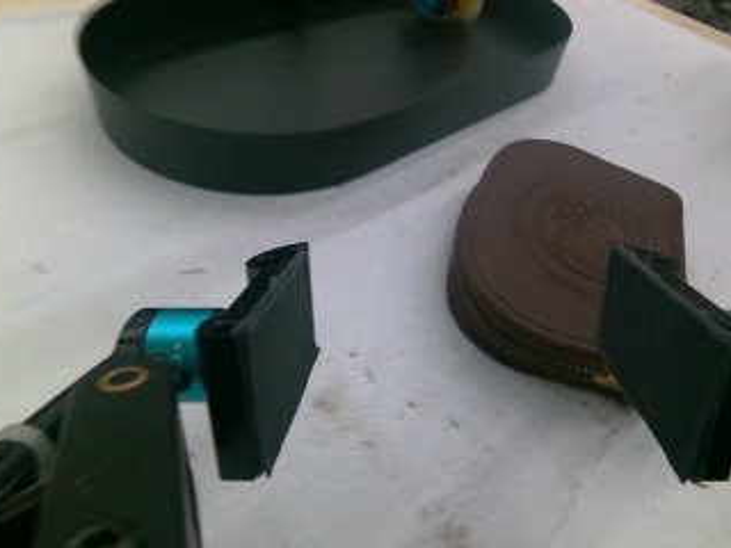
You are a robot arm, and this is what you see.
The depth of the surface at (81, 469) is 2 inches.
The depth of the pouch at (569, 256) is 7 inches.
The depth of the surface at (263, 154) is 8 inches.
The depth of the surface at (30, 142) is 9 inches.
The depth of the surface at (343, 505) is 5 inches.
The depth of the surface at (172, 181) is 8 inches.
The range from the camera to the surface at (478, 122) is 11 inches.
